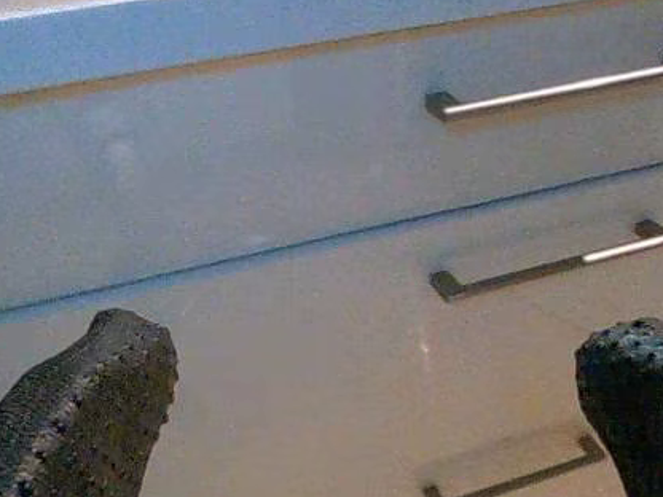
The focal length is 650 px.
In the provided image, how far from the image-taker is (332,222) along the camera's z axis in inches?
16.79

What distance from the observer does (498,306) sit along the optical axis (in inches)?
20.06

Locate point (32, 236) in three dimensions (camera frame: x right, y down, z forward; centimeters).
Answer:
(-17.5, -0.7, 37.7)

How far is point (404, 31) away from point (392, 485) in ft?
1.37

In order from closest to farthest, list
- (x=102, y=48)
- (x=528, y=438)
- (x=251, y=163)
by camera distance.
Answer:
(x=102, y=48) < (x=251, y=163) < (x=528, y=438)

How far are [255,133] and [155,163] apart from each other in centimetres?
6.0

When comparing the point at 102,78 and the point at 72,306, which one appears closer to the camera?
the point at 102,78

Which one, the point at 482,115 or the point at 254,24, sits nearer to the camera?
the point at 254,24

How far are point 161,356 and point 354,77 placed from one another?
30.6cm

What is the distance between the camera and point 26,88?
0.33m

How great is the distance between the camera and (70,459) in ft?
0.22

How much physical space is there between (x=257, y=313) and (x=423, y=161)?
0.499 feet

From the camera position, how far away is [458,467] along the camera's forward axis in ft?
2.01

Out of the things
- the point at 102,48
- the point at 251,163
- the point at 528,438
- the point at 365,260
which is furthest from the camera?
the point at 528,438

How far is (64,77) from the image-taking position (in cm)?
33.1

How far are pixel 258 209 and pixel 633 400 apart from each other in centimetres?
33.4

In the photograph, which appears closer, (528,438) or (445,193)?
(445,193)

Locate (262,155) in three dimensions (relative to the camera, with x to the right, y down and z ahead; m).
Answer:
(-0.042, -0.055, 0.388)

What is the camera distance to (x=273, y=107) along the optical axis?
1.229 ft

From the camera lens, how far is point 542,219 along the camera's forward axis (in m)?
0.47

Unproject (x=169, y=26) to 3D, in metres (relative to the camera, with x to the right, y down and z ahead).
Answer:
(-0.082, -0.112, 0.333)

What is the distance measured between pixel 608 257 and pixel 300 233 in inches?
9.71

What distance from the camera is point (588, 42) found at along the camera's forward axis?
407mm
